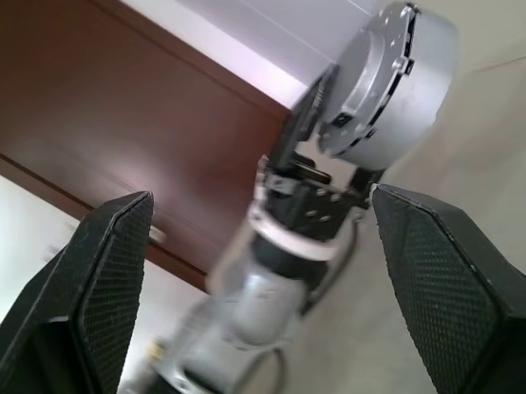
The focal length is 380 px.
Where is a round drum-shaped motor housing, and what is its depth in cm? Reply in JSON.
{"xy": [398, 65], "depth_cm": 16.6}
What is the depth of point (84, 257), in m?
0.067
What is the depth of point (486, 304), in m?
0.060
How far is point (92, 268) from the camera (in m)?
0.066
